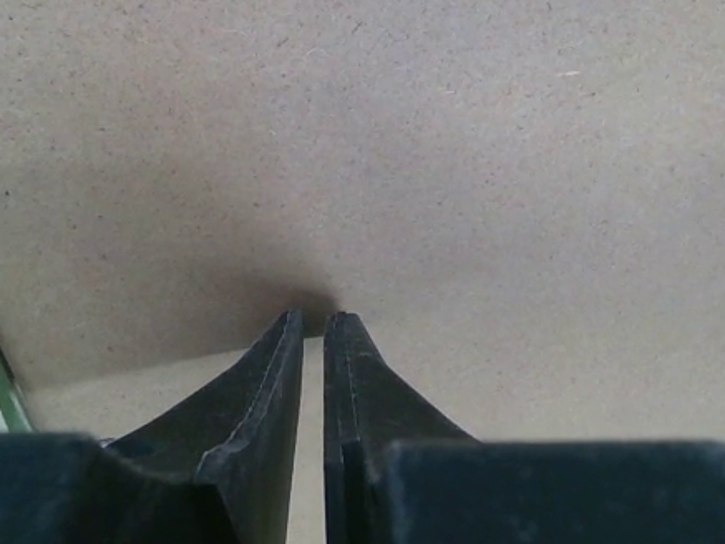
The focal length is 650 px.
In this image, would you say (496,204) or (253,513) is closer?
(253,513)

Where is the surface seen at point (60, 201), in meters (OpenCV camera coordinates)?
(-0.057, -0.013, 0.120)

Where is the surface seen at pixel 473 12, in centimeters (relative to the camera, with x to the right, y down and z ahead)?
(2.1, -5.0, 12.3)

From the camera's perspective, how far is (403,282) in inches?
6.11

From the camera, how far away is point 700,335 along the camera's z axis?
0.663 feet

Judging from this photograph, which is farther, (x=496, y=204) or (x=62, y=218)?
(x=496, y=204)

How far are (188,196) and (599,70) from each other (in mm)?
90

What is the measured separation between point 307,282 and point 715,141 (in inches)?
4.14

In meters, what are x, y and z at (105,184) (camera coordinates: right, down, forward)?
(-0.049, -0.016, 0.121)

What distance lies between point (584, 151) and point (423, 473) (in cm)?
13.1

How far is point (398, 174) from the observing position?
13.8 cm

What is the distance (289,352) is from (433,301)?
0.05 metres

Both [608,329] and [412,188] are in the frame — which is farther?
[608,329]

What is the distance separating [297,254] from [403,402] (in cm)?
5.8

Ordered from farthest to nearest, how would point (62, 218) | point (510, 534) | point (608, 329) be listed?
point (608, 329)
point (62, 218)
point (510, 534)

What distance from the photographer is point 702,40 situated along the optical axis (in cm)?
14.1

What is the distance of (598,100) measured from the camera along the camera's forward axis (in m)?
0.14

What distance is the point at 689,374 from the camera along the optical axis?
0.21 m

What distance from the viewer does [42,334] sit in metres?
0.14

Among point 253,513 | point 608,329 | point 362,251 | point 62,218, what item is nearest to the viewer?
point 253,513

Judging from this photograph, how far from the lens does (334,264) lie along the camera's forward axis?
147mm

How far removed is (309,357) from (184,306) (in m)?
0.04

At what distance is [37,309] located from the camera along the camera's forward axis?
0.13 m
